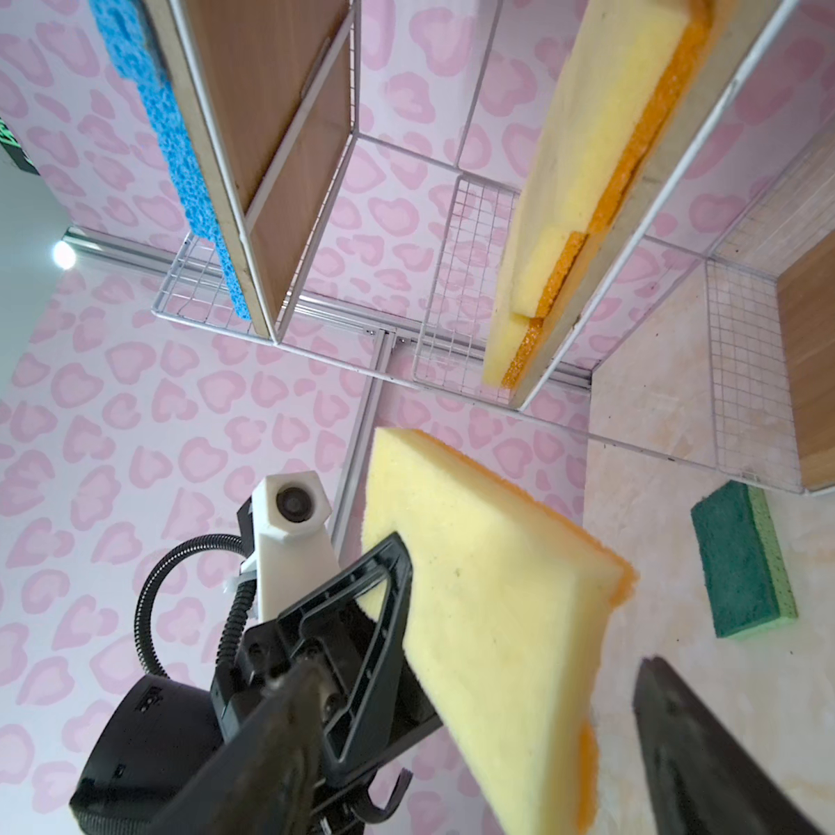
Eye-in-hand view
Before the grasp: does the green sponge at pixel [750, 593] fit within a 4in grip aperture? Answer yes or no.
yes
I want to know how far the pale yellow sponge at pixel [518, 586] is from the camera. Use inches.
4.6in
